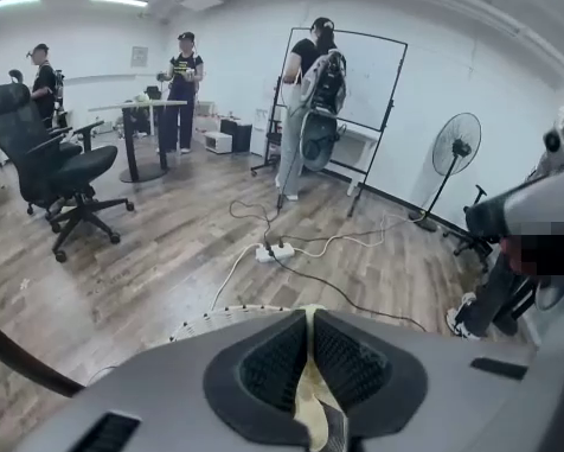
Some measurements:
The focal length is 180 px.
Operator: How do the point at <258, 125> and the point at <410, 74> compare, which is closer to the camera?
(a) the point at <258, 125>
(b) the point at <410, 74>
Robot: b
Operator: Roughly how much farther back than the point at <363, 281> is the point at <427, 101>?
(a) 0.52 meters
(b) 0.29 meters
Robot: a
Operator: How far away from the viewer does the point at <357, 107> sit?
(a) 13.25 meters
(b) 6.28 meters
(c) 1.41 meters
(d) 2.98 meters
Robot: c
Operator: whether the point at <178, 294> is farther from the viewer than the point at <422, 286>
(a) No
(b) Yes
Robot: a
